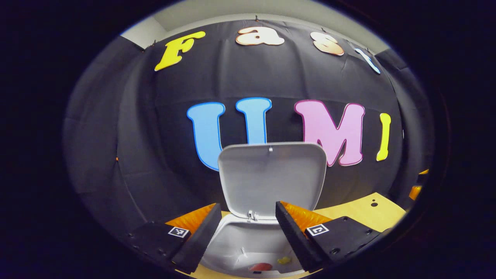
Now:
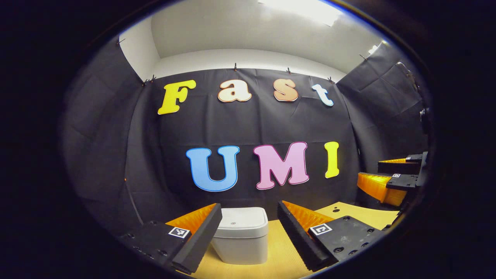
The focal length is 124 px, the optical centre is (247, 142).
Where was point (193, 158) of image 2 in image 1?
[197, 118]
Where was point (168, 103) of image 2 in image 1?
[168, 56]
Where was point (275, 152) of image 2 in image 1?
[327, 112]
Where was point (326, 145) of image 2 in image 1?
[381, 116]
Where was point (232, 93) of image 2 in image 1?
[256, 37]
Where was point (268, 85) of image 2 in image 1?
[304, 35]
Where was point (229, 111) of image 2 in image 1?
[253, 54]
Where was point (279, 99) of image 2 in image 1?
[323, 50]
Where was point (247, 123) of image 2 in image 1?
[283, 68]
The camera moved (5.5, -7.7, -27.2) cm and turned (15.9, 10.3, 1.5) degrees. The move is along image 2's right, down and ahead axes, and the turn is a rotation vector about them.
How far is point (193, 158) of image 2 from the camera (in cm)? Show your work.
Same point in image 1: (197, 118)
Lens distortion: too large to triangulate
Estimated depth ~ 67.2 cm
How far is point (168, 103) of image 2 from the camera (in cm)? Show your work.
Same point in image 1: (168, 56)
Lens distortion: too large to triangulate
Estimated depth ~ 72.3 cm
